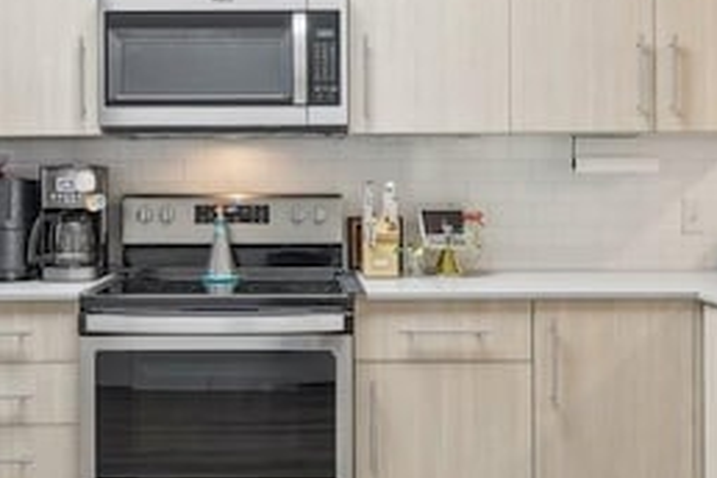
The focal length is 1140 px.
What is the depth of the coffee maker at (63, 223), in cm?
345.3
